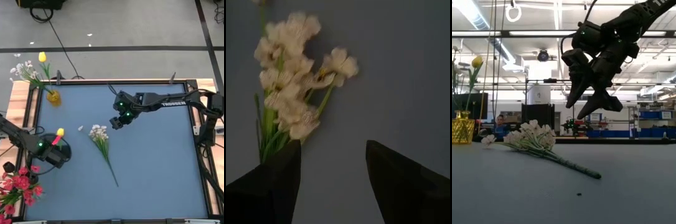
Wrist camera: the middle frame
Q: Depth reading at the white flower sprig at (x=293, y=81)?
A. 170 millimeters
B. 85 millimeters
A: A. 170 millimeters
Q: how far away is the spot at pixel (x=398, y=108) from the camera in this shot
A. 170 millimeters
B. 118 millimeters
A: A. 170 millimeters
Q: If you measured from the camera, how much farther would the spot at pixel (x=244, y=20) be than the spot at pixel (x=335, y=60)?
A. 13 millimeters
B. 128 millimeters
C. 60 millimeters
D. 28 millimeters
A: C. 60 millimeters
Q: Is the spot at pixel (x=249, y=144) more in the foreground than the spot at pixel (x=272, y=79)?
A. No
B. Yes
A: A. No
